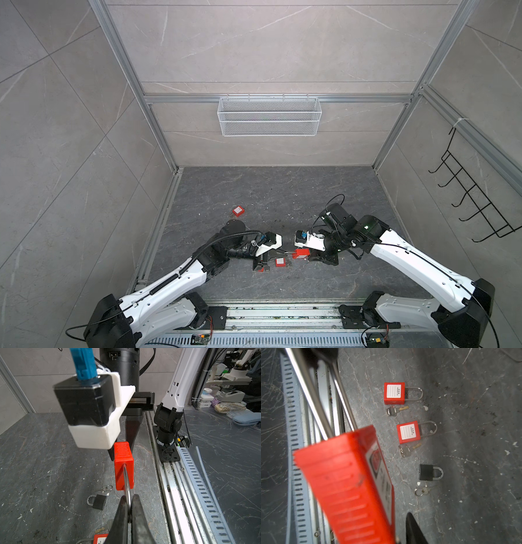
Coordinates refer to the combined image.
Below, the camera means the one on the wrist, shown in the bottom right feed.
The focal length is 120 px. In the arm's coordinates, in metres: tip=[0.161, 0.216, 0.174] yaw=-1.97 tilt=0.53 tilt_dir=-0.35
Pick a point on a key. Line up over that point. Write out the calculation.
Key: pixel (392, 411)
Going straight down, the gripper lands at: (393, 480)
Gap right in the image ≈ -0.001 m
Gap up in the image ≈ 0.146 m
Image right, in the arm's axes = (cos(yaw), sin(yaw)) = (cos(-1.97), sin(-1.97)) = (-0.389, -0.921)
Image up, in the arm's axes = (-sin(yaw), cos(yaw)) = (0.921, -0.389)
Move = gap right * image right + gap up * image up = -0.001 * (-0.389, -0.921) + 0.146 * (0.921, -0.389) = (0.135, -0.056) m
Target = tip + move = (0.161, 0.216) + (0.135, -0.056) = (0.296, 0.160) m
Distance to move = sqrt(0.135^2 + (-0.056)^2) = 0.146 m
Lined up to begin with (within 0.02 m)? 0.146 >= 0.02, so no
